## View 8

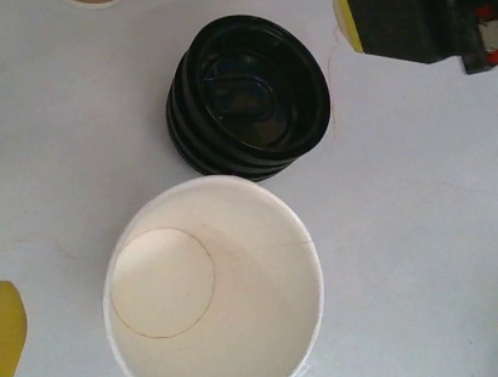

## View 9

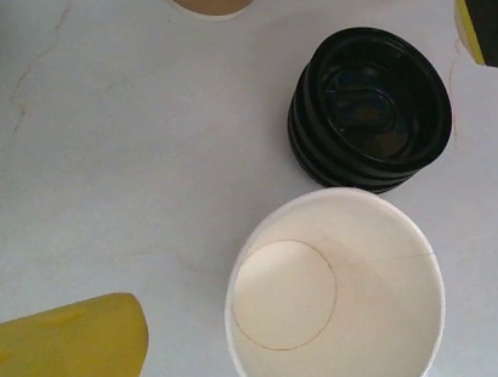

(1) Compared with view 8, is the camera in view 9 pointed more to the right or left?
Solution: left
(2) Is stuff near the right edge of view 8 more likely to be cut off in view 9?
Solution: yes
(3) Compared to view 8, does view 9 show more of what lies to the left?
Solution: yes
